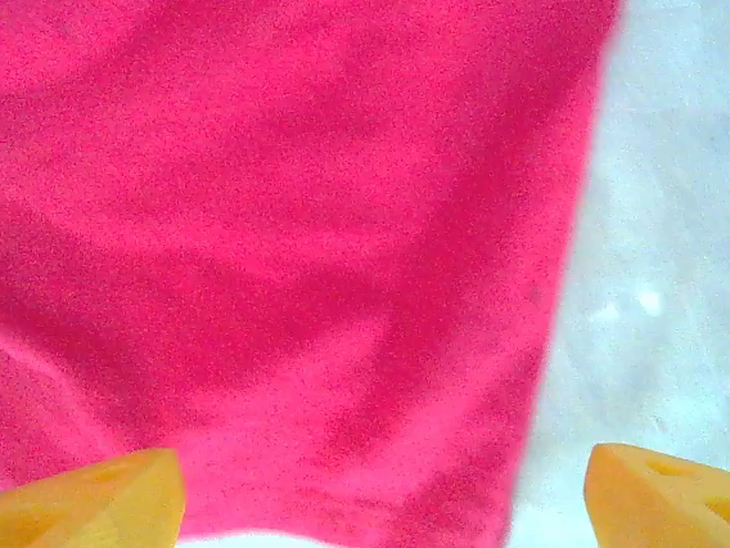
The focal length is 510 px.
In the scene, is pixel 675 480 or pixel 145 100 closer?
pixel 675 480

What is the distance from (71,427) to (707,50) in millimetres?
208

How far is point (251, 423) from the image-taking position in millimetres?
160

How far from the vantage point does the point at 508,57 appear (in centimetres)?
11.0

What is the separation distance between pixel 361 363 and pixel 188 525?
9.9cm

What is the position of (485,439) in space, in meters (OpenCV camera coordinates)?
(0.035, 0.048, 0.146)

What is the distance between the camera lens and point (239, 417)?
0.523ft

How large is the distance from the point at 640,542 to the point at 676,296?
0.227 feet

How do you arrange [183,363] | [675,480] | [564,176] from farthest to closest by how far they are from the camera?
1. [183,363]
2. [564,176]
3. [675,480]

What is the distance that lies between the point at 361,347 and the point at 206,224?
54 mm

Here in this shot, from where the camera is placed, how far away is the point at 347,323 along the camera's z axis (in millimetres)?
139

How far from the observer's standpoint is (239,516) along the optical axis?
17.5 cm

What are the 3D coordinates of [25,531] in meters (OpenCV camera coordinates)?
(-0.049, 0.037, 0.073)

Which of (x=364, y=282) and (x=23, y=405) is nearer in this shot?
(x=364, y=282)

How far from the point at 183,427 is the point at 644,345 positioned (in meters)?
0.138

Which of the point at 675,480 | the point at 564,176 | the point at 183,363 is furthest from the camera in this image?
the point at 183,363

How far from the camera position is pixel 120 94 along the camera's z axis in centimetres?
12.7

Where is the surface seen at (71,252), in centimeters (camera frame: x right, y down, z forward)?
(-8.3, -0.6, 14.4)

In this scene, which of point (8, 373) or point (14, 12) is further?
point (8, 373)

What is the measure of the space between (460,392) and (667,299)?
0.192ft

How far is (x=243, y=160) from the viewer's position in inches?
5.03

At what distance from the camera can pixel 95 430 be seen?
167mm

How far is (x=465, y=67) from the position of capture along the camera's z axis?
0.367 feet
